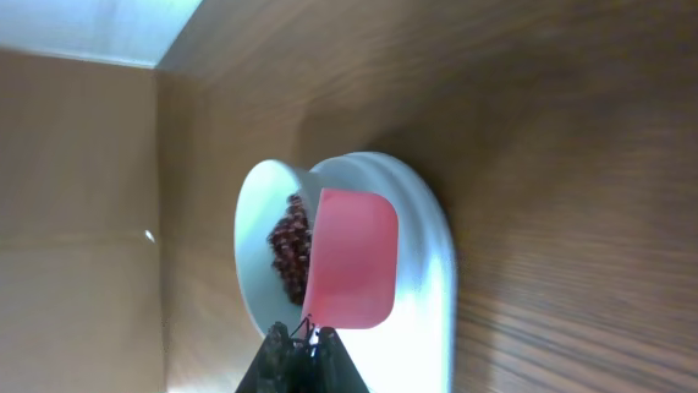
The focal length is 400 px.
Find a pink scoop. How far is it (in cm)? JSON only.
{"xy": [351, 287], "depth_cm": 10.7}
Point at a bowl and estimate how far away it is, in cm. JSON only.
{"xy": [256, 276], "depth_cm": 30.6}
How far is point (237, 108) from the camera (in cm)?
53.3
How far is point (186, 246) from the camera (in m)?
0.77
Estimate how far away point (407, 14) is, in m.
0.27
